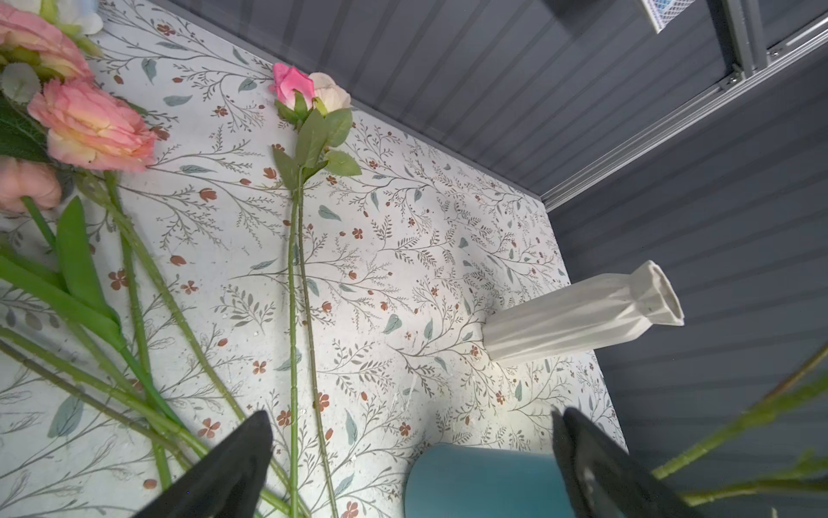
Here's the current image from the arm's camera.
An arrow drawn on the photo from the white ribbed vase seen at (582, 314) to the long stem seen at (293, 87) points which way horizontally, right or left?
left
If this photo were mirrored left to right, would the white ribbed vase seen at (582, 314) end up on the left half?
yes
